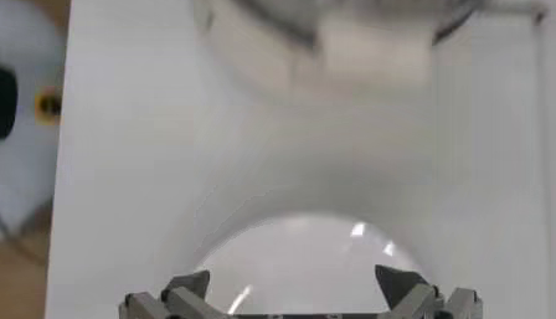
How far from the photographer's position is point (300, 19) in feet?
0.97

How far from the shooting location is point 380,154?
0.49 m

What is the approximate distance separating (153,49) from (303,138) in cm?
19.4

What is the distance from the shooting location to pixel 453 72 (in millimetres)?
526

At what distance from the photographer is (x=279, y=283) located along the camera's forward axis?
43.3 centimetres

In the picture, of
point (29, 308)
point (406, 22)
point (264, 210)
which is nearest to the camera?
point (406, 22)

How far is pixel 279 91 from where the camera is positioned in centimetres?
45.8

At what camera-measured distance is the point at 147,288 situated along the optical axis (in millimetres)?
412

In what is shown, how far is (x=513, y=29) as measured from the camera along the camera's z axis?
555 mm

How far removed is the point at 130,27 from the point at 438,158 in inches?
15.33

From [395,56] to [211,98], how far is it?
23.3 cm

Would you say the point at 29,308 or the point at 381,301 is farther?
the point at 29,308

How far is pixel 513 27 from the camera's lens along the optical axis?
556 mm

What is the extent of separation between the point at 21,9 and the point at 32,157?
0.34m

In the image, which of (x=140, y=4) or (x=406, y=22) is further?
(x=140, y=4)

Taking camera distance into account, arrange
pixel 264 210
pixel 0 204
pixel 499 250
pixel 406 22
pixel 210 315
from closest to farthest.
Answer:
1. pixel 210 315
2. pixel 406 22
3. pixel 264 210
4. pixel 499 250
5. pixel 0 204

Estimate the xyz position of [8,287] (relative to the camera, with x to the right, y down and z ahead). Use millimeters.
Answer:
(-714, 337, 1050)

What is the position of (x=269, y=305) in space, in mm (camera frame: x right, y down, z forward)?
(-9, 156, 427)

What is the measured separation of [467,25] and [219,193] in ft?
1.28

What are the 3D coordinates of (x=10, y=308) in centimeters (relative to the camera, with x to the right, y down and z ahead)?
(-70.4, 39.1, 104.2)

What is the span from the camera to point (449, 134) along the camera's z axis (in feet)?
1.67

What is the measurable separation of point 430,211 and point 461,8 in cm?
25.9
